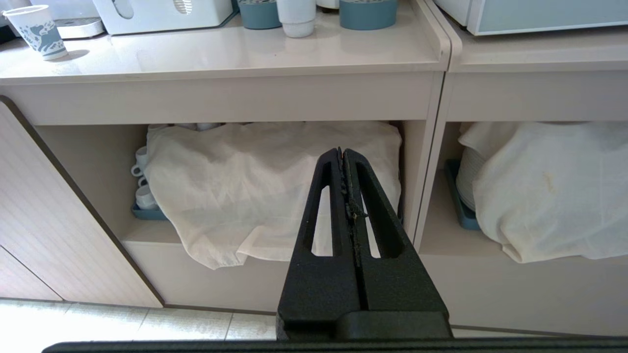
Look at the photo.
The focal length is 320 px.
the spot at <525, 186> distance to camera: 720mm
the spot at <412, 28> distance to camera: 613mm
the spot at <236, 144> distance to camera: 840mm
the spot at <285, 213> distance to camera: 825mm
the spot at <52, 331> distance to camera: 1137mm
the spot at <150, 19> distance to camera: 720mm
